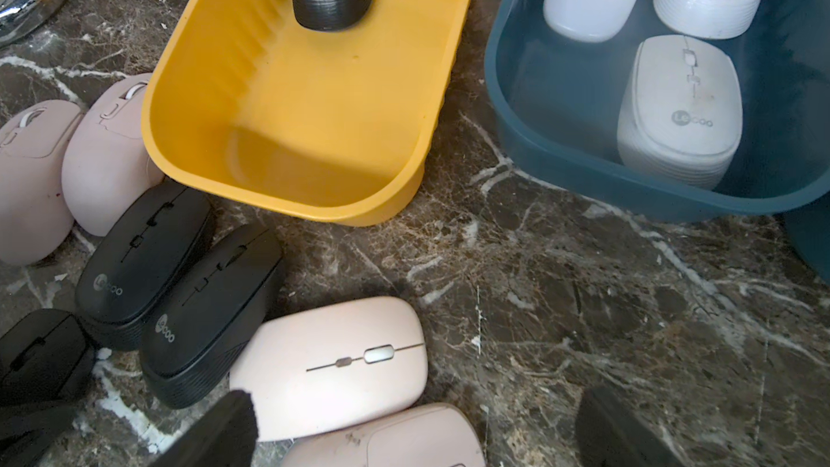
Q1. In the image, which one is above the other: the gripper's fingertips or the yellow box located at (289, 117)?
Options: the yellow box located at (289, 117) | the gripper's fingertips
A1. the yellow box located at (289, 117)

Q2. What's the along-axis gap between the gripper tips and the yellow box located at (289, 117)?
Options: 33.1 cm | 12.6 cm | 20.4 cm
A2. 20.4 cm

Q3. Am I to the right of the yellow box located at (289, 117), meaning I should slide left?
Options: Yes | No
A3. Yes

